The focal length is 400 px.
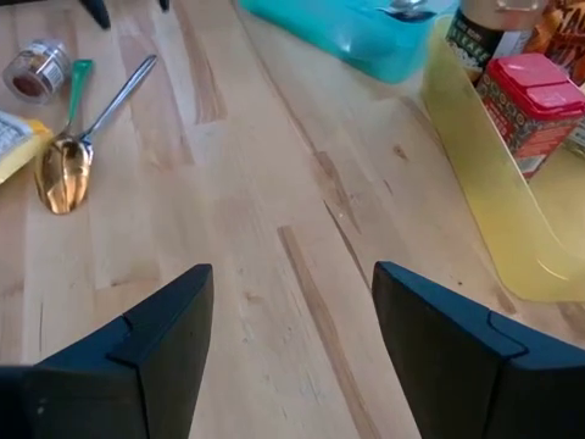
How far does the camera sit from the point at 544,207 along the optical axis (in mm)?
327

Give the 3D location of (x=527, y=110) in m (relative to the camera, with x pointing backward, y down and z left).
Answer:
(-0.277, -0.074, -0.158)

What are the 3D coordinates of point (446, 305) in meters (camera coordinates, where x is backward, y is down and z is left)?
(-0.084, 0.018, -0.031)

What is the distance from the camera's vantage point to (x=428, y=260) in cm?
29.1

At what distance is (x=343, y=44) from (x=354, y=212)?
0.203 metres

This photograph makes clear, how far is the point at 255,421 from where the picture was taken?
0.221m

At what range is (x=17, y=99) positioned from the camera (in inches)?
14.31

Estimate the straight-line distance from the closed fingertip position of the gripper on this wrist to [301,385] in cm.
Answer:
14.8

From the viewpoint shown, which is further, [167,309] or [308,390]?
[308,390]

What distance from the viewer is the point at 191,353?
3.24 inches

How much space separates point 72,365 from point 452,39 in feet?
1.224

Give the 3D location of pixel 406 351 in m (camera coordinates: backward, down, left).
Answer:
(-0.099, 0.032, -0.028)

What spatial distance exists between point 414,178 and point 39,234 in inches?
11.61

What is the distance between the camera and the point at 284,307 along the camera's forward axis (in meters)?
0.262

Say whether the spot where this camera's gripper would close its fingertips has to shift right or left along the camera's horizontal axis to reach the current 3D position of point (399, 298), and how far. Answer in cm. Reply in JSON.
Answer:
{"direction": "right", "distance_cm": 2.3}

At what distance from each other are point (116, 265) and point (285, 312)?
0.401 ft

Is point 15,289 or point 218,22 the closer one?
point 15,289

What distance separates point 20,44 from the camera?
41.6cm

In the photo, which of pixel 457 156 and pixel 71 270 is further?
pixel 457 156

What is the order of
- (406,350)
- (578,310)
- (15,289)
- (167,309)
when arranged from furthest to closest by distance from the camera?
(578,310) → (15,289) → (406,350) → (167,309)

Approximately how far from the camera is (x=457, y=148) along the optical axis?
0.335 m

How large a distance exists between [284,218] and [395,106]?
17.3cm

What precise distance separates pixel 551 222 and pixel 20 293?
1.277 ft

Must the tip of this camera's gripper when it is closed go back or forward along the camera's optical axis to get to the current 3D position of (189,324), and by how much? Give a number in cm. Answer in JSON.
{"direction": "back", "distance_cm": 3.1}

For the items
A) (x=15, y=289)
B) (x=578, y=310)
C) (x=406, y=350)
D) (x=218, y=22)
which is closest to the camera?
(x=406, y=350)

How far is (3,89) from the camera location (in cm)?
37.0

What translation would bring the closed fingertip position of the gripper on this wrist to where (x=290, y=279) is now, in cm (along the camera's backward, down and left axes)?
(-16.5, 2.3, 0.5)
